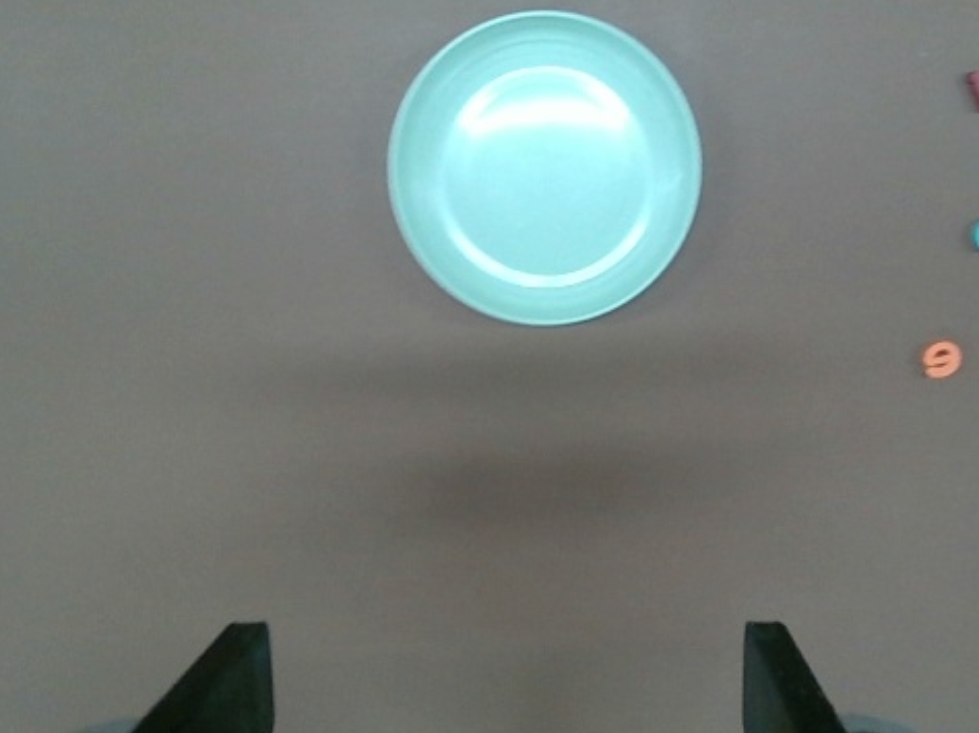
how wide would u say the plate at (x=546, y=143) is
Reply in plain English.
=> The real-world width of the plate at (x=546, y=143) is close to 20 cm.
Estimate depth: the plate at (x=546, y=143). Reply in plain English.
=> The plate at (x=546, y=143) sits 52 cm from the camera.
